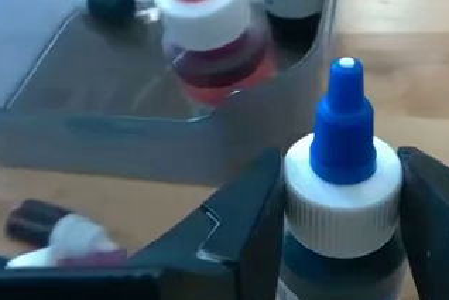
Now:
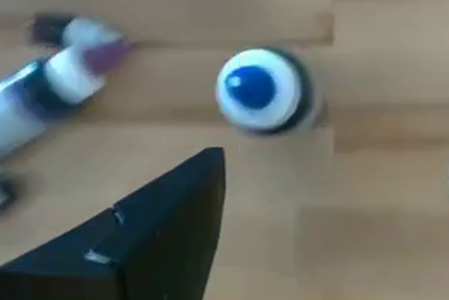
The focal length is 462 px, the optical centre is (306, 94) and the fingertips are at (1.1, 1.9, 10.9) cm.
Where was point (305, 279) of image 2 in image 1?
out of view
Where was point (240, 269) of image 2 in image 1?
out of view
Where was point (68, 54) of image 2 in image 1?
[48, 253]
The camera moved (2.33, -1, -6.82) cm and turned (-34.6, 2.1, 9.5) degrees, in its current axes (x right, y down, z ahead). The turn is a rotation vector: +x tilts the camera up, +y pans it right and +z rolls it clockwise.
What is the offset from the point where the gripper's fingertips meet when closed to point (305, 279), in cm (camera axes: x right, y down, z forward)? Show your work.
Match in image 1: out of view, so can't triangulate
Depth ≈ 24.9 cm
Right of the camera = (x − centre x) × depth ÷ focal length = (305 − 306) × 24.9 ÷ 462 = -0.1 cm
Down from the camera = (y − centre y) × depth ÷ focal length = (279 − 94) × 24.9 ÷ 462 = 10.0 cm
Offset = (right, down, depth) − fingertips = (-0.1, 10.0, 24.9) − (1.1, 1.9, 10.9) = (-1.2, 8.1, 14.0) cm
Between the fingers? no
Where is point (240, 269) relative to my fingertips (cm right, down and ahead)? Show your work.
Match in image 1: out of view, so can't triangulate
Depth ≈ 25.3 cm
Right of the camera = (x − centre x) × depth ÷ focal length = (240 − 306) × 25.3 ÷ 462 = -3.6 cm
Down from the camera = (y − centre y) × depth ÷ focal length = (269 − 94) × 25.3 ÷ 462 = 9.6 cm
Offset = (right, down, depth) − fingertips = (-3.6, 9.6, 25.3) − (1.1, 1.9, 10.9) = (-4.7, 7.7, 14.4) cm
Between the fingers? no
